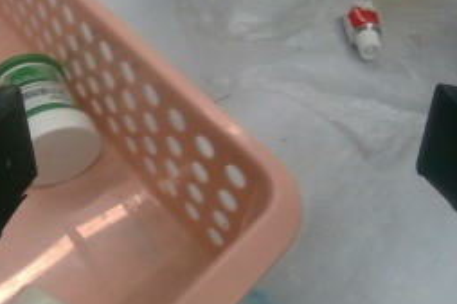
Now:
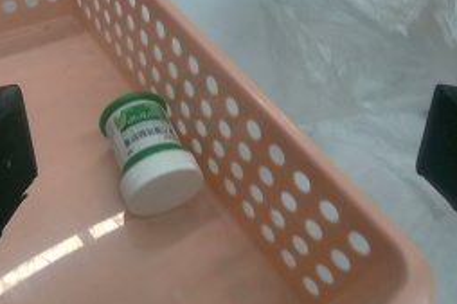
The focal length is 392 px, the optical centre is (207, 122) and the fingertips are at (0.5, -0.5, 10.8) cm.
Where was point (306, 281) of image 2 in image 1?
[211, 232]
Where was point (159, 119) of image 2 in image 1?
[46, 80]
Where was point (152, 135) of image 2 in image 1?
[36, 97]
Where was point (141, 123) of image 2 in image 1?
[26, 85]
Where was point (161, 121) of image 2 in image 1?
[48, 82]
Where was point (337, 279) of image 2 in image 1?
[231, 222]
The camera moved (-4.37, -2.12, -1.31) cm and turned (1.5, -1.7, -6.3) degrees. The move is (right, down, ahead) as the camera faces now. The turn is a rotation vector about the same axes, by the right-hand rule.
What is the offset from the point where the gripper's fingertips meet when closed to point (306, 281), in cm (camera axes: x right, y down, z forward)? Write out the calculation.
In image 1: (211, 232)
Lens distortion: small
Corrected for the turn = (211, 232) rotated by (-1.5, 1.7, 6.3) degrees = (210, 244)
Disparity in x = 210 - 306 = -96 px
Pixels from centre = 210 - 207 = 3 px
Depth = (focal length * move right - pixels from centre * move ahead) / disparity = (392 * (-4.37) - 3 * (-1.31)) / (-96) = (-1713.04 - (-3.93)) / (-96) = -1709.11 / (-96) = 17.8 cm
Right of the camera = (x - centre x) * depth / focal length = (306 - 207) * 17.8 / 392 = 4.5 cm
Down from the camera = (y - centre y) * depth / focal length = (281 - 122) * 17.8 / 392 = 7.2 cm
Offset = (right, down, depth) - fingertips = (4.5, 7.2, 17.8) - (0.5, -0.5, 10.8) = (4.0, 7.7, 7.0) cm
If I closed now, would that point be between the fingertips? no
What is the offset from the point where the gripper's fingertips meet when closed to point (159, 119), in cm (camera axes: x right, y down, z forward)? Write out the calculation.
In image 1: (46, 80)
Lens distortion: small
Corrected for the turn = (46, 80) rotated by (-1.5, 1.7, 6.3) degrees = (65, 74)
Disparity in x = 65 - 159 = -94 px
Pixels from centre = 65 - 207 = -142 px
Depth = (focal length * move right - pixels from centre * move ahead) / disparity = (392 * (-4.37) - (-142) * (-1.31)) / (-94) = (-1713.04 - 186.02) / (-94) = -1899.06 / (-94) = 20.2 cm
Right of the camera = (x - centre x) * depth / focal length = (159 - 207) * 20.2 / 392 = -2.5 cm
Down from the camera = (y - centre y) * depth / focal length = (119 - 122) * 20.2 / 392 = -0.2 cm
Offset = (right, down, depth) - fingertips = (-2.5, -0.2, 20.2) - (0.5, -0.5, 10.8) = (-3.0, 0.3, 9.4) cm
If I closed now, would that point be between the fingertips? no
